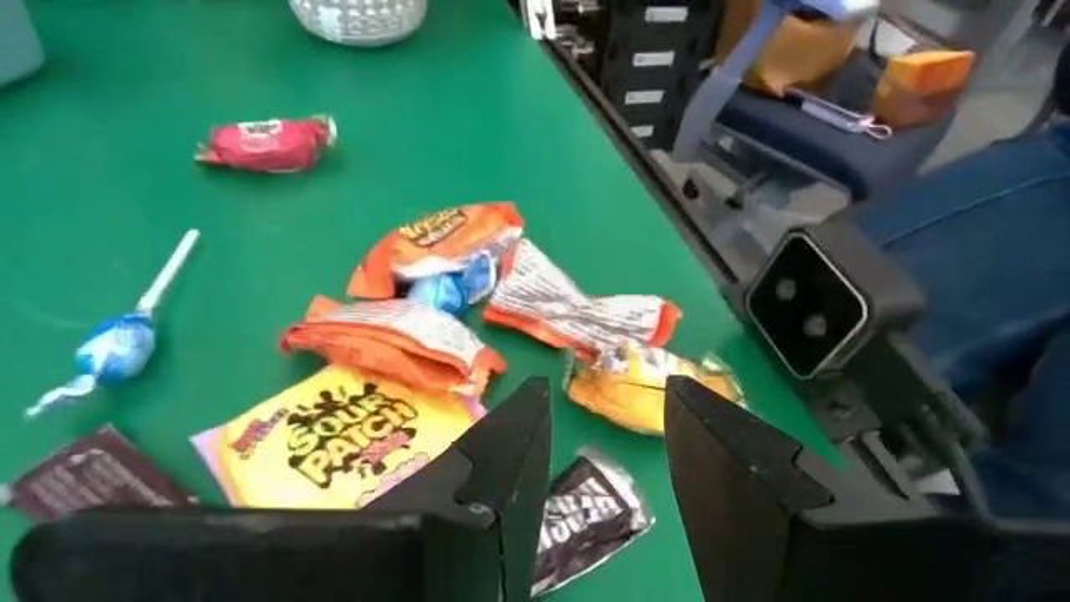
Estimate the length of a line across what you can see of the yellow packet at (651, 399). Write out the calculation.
Real span ≈ 3.0 cm
Edges: (645, 434), (661, 348)
Span in pixels = sqrt((661 - 645)^2 + (434 - 348)^2) = 87 px
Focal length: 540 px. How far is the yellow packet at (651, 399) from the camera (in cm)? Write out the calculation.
Distance = focal length * real span / span in pixels = 540 * 3.0 / 87 = 18.6 cm
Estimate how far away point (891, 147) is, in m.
0.925
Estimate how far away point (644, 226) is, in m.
0.268
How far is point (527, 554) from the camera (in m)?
0.076
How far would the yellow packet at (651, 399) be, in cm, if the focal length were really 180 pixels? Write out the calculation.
Distance = focal length * real span / span in pixels = 180 * 3.0 / 87 = 6.2 cm
